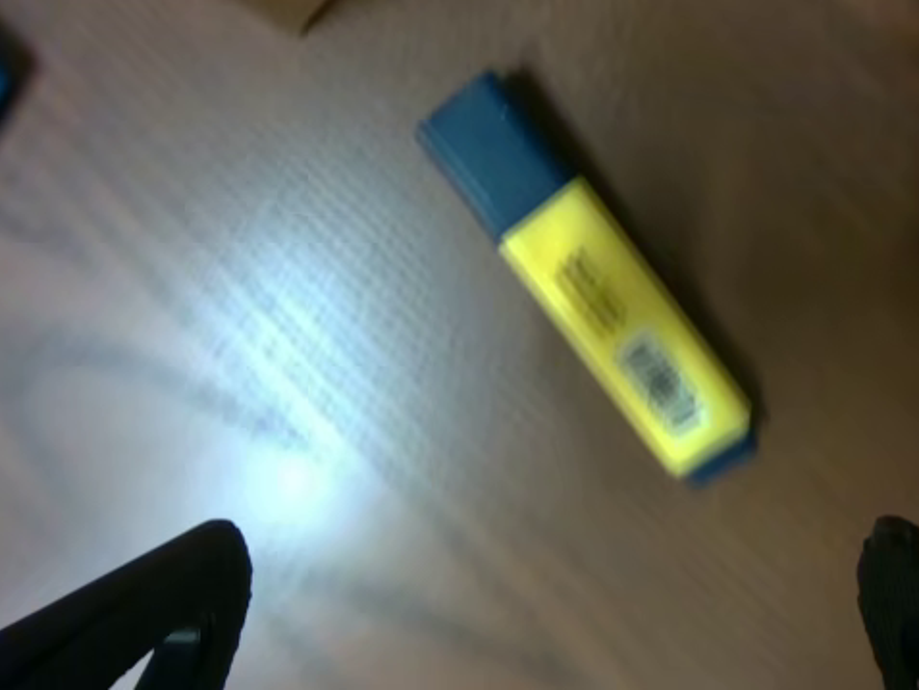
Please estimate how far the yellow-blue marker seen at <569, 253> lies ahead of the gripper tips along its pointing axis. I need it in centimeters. 7.7
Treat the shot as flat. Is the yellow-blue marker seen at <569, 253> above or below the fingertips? above
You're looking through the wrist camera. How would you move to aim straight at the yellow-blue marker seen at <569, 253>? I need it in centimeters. right: 0.5, then up: 2.7
